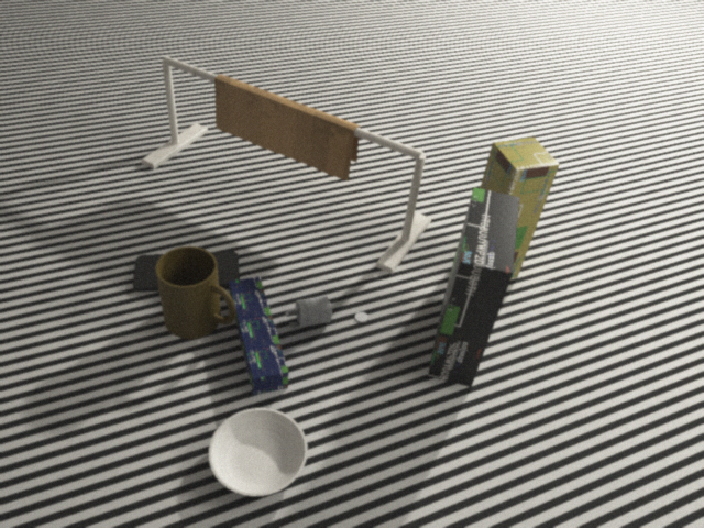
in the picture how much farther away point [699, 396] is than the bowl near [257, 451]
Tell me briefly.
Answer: Around 130mm, I think.
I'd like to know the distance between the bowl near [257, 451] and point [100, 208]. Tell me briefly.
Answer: ~554mm
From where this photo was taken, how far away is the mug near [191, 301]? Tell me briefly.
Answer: I'd estimate 884mm.
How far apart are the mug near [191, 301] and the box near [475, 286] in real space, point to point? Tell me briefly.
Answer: Roughly 381mm in a straight line.
